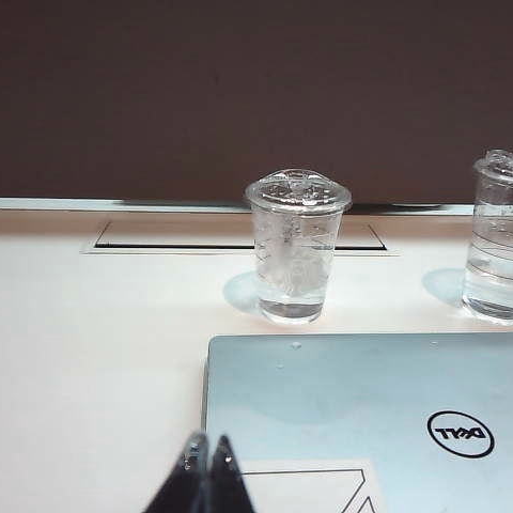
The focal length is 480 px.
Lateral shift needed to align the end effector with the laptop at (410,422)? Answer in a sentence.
Lining my fingers up with the laptop at (410,422) takes a sideways move of 11 centimetres right.

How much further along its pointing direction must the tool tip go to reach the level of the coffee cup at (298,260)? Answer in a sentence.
Along the tool axis, the coffee cup at (298,260) sits beyond the tool tip by 31 centimetres.

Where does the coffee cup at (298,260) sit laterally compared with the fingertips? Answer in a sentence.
The arm's lateral step to align the jaws with the coffee cup at (298,260) is 4 centimetres right.

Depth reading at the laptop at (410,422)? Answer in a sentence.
Relative to the camera, the laptop at (410,422) sits at a depth of 32 centimetres.

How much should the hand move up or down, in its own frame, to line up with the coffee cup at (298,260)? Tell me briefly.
Shift 13 centimetres down.

